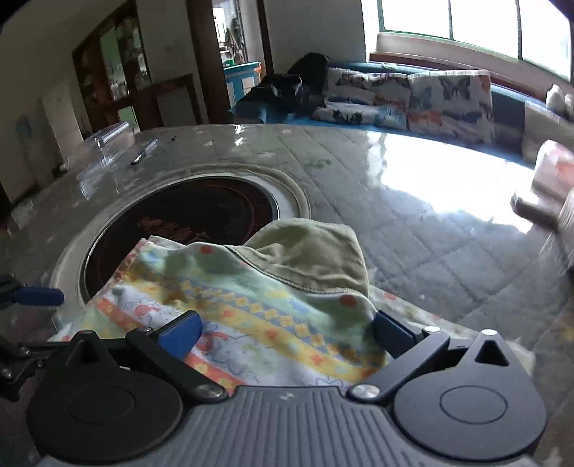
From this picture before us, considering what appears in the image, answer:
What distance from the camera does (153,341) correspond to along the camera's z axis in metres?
0.079

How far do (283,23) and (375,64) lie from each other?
78.7 cm

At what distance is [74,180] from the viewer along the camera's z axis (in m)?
0.499

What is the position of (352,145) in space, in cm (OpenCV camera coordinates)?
(10.1, -15.9, 38.0)

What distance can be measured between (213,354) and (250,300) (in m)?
0.042

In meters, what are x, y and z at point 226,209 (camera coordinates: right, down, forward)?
(-0.067, -0.043, 0.287)

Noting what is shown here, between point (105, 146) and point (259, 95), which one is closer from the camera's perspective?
point (105, 146)

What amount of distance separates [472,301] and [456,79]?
66.26 inches

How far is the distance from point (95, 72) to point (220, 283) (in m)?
4.735

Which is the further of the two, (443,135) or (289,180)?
(443,135)

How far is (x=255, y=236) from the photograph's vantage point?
217 millimetres

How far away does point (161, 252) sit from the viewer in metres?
0.218

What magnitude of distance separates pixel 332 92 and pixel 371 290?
1.745 meters

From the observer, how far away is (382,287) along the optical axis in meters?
0.180

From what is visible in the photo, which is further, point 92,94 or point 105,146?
point 92,94

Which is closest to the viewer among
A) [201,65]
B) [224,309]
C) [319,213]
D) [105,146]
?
[224,309]

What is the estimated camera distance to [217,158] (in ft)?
1.303

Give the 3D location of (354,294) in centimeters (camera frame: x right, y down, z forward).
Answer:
(4.0, 2.6, 15.1)

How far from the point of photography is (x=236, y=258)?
18.6cm

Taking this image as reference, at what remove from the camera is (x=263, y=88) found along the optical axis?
4.267 feet

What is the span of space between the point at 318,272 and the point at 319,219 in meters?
0.083

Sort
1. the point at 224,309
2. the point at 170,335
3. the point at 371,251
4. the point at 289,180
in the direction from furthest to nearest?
the point at 289,180 > the point at 371,251 > the point at 224,309 > the point at 170,335

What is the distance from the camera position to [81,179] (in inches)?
18.94
